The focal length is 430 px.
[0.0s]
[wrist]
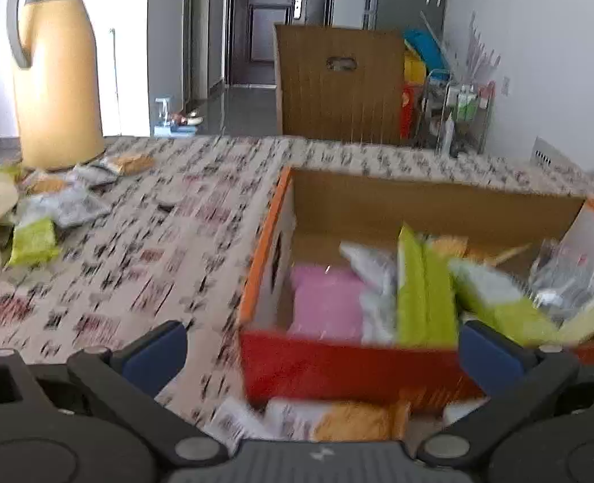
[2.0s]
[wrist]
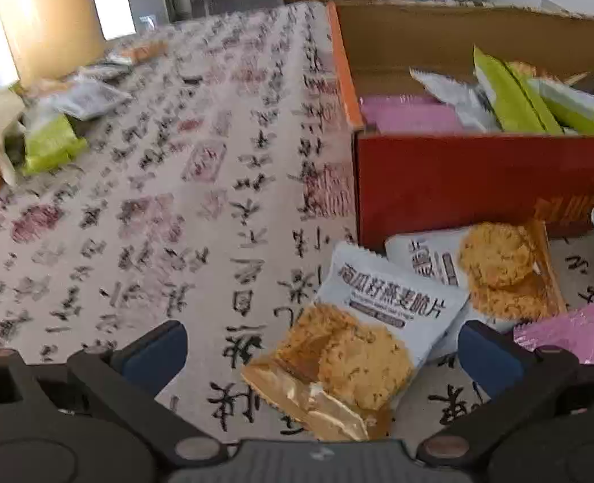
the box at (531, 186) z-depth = 173 millimeters
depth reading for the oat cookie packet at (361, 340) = 160 millimeters
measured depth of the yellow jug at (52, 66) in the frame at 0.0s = 481 millimeters
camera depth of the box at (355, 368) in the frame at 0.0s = 216 millimeters
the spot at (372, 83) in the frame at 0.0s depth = 1164 millimeters
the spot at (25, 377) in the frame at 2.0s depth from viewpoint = 73 millimeters
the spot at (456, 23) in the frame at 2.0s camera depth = 323 millimeters
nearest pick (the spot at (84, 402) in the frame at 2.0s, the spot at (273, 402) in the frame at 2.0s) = the spot at (84, 402) in the frame at 2.0s
